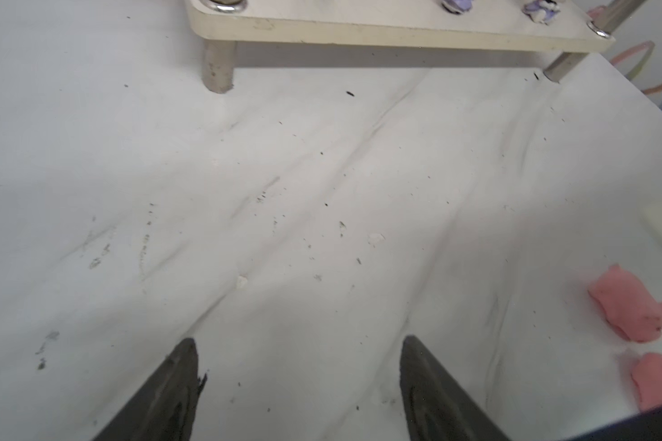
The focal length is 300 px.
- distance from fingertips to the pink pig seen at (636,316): 26.2cm
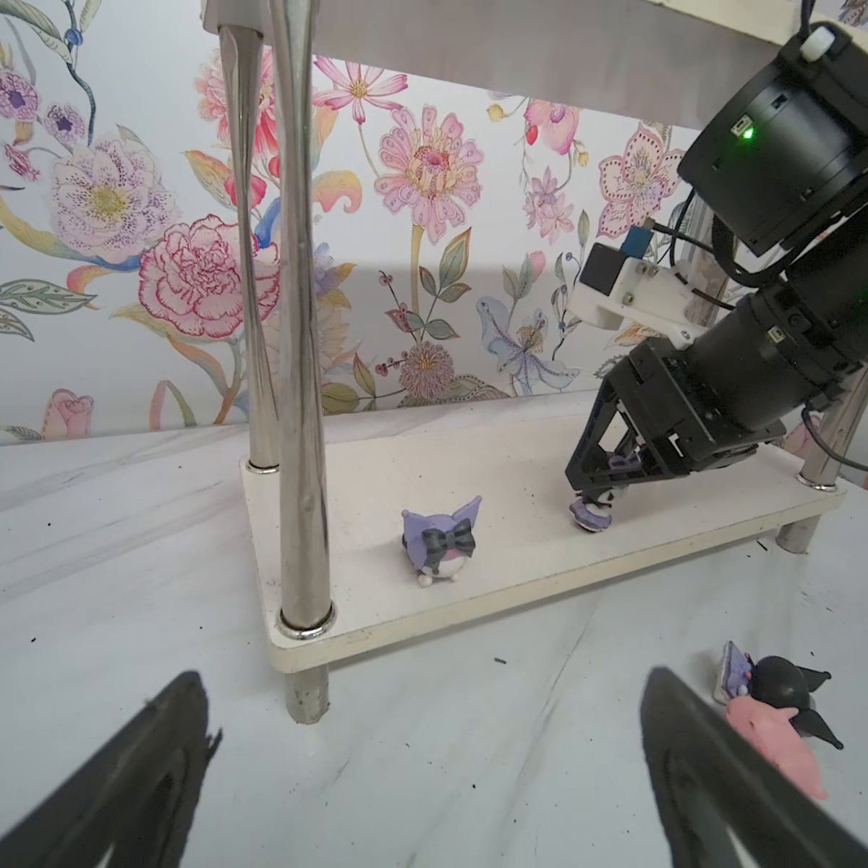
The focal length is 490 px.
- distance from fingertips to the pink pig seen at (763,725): 27.4cm
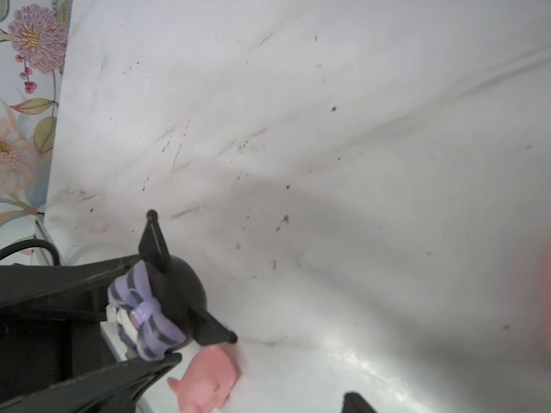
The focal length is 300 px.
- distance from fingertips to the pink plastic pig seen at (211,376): 8.3cm
